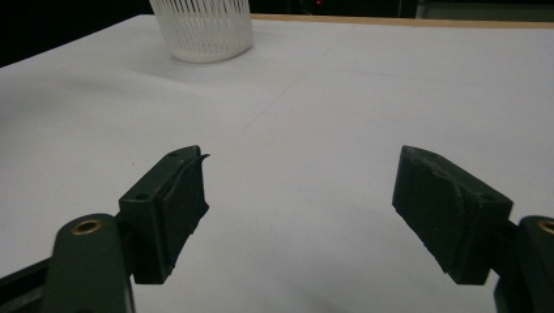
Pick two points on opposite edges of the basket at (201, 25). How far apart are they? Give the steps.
Actual size ≈ 11.4 cm
Opposite edges: (162, 31), (251, 31)
Size in pixels = 251 - 162 = 89 px
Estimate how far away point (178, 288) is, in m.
0.15
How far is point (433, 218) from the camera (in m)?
0.08
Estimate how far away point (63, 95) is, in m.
0.35
